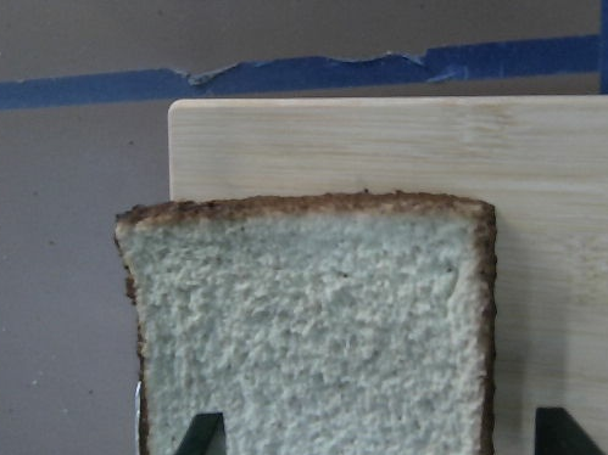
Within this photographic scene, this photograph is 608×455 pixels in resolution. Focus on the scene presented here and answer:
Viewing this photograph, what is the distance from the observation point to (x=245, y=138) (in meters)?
0.171

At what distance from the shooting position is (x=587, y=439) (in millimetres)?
125

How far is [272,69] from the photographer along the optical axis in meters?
0.177

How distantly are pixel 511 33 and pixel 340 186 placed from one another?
0.207 feet

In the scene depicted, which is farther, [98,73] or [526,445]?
[98,73]

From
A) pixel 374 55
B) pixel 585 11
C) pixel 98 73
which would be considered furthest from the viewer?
pixel 98 73

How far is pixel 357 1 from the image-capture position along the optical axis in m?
0.165

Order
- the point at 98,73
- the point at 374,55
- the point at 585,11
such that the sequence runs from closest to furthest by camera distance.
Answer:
the point at 585,11, the point at 374,55, the point at 98,73

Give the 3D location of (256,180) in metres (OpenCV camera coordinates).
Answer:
(-0.014, -0.014, 0.172)

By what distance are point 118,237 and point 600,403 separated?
14.3 cm

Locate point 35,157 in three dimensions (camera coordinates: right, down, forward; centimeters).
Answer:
(-9.7, -2.5, 21.0)

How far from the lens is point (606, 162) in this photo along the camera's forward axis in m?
0.142

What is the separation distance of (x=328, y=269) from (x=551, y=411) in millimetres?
68

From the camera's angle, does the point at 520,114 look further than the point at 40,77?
No

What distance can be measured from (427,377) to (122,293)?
115 mm

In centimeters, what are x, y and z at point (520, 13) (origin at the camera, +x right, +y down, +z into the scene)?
(5.9, -5.8, 15.1)

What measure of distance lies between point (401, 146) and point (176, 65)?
81 millimetres

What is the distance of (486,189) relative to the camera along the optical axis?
0.152 metres

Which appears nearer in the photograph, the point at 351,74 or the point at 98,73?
the point at 351,74

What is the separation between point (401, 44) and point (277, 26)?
39 millimetres

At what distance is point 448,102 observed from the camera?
0.497 feet

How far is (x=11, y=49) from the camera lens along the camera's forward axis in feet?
0.680

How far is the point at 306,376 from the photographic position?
0.158 metres
